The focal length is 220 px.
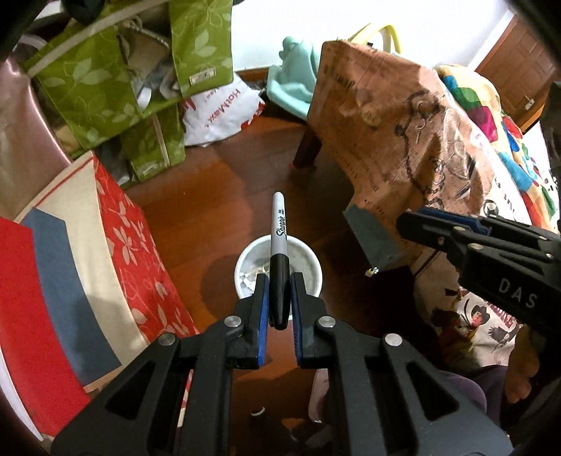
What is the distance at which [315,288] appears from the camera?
44.4 centimetres

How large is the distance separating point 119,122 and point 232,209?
16.48 inches

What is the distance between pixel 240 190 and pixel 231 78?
357 mm

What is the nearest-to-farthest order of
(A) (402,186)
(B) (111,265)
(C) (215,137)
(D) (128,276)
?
(B) (111,265) → (D) (128,276) → (A) (402,186) → (C) (215,137)

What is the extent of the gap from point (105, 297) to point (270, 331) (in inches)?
18.05

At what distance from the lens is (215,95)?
0.588 meters

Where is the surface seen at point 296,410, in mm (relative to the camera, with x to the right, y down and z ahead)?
(47, 556, 470)

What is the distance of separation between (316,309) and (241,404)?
618mm

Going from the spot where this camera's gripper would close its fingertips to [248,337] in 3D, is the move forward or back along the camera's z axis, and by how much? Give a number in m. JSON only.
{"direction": "back", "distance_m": 0.058}

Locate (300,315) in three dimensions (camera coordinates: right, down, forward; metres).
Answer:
(0.008, 0.036, 0.081)

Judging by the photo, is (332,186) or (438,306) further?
(332,186)

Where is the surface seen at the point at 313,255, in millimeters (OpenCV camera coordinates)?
(70, 64, 458)

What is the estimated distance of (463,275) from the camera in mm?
66

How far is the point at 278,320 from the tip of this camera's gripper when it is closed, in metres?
0.030

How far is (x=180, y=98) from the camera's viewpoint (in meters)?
0.373

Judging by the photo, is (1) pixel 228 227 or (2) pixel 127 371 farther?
(1) pixel 228 227

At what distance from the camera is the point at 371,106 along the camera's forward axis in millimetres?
342

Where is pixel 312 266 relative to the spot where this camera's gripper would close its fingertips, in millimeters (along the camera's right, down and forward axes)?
(71, 53, 335)

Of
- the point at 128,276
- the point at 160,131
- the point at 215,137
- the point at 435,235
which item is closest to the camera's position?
the point at 435,235

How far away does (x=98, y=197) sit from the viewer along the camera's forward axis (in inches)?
10.68

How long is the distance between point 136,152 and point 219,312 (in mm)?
521

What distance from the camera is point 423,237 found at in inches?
4.28

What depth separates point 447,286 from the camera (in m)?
0.305

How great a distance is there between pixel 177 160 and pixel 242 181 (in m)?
0.239

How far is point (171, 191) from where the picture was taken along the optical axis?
0.635m

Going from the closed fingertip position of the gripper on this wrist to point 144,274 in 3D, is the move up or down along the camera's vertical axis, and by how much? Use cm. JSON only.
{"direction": "down", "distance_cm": 5.8}

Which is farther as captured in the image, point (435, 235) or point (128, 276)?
point (128, 276)
